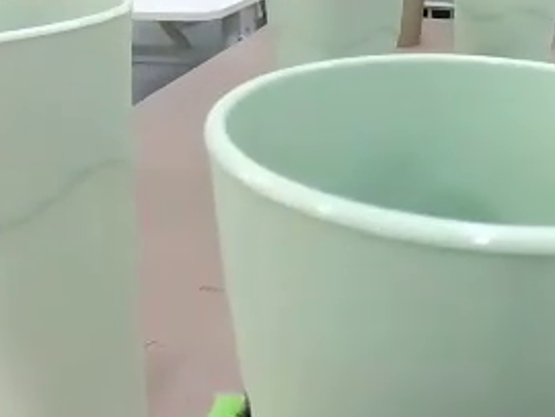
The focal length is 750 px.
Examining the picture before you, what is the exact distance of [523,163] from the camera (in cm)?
12.2

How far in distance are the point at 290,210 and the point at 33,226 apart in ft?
0.531

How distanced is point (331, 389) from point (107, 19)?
0.157m

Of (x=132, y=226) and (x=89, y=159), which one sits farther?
(x=132, y=226)

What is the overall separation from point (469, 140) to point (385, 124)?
0.015 metres

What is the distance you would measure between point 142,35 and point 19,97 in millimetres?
1162

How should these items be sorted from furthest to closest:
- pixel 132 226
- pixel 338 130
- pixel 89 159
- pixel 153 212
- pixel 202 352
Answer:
pixel 153 212 → pixel 202 352 → pixel 132 226 → pixel 89 159 → pixel 338 130

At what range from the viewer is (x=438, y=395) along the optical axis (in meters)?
0.070

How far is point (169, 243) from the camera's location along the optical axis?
0.430 metres

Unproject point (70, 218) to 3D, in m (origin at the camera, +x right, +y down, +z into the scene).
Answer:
(-0.063, 0.003, 0.221)

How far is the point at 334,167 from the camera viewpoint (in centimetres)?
12.0

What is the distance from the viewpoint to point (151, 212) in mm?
469

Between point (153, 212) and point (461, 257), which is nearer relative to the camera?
point (461, 257)

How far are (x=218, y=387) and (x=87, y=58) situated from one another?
15.8 cm

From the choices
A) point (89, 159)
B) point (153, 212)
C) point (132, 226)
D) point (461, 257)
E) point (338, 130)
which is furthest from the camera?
point (153, 212)

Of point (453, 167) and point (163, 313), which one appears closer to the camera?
point (453, 167)

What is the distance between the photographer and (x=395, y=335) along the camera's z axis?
6.9 cm

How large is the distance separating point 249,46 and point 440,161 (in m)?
0.808

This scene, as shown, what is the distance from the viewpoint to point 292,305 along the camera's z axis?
76 mm

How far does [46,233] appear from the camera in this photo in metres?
0.218

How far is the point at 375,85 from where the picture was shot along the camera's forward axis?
0.118 meters

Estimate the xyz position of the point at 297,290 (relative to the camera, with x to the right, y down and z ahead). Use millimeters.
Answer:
(2, 8, 74)

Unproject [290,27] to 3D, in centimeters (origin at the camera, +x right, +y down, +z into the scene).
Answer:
(0.6, -10.4, 42.2)
